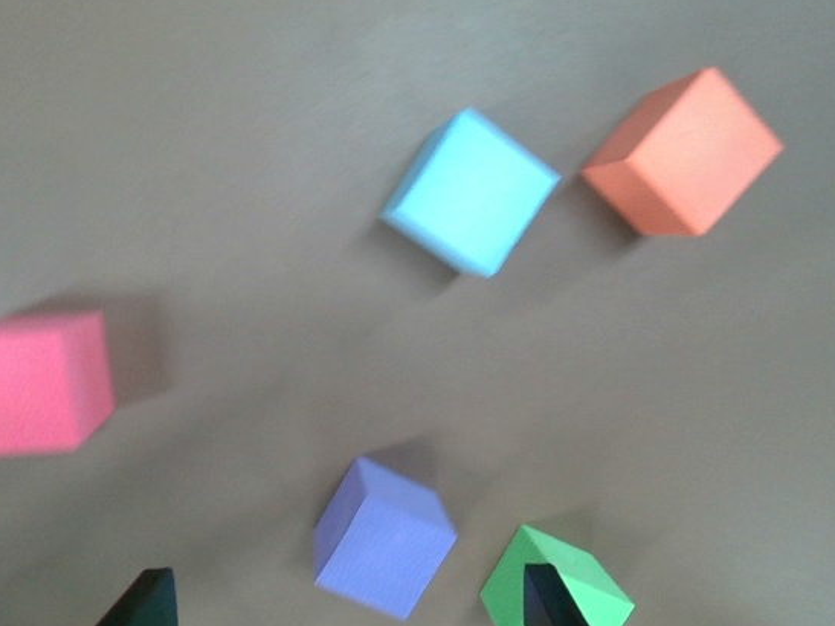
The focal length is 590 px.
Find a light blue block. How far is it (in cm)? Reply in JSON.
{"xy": [472, 190], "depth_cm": 29.4}
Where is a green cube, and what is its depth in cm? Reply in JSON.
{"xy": [507, 593], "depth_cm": 38.8}
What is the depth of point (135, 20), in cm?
30.8
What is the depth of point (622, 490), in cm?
41.2
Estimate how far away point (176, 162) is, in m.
0.326
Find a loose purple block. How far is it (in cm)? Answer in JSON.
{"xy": [382, 539], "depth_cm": 33.1}
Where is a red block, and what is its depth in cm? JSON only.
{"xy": [22, 387], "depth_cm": 28.6}
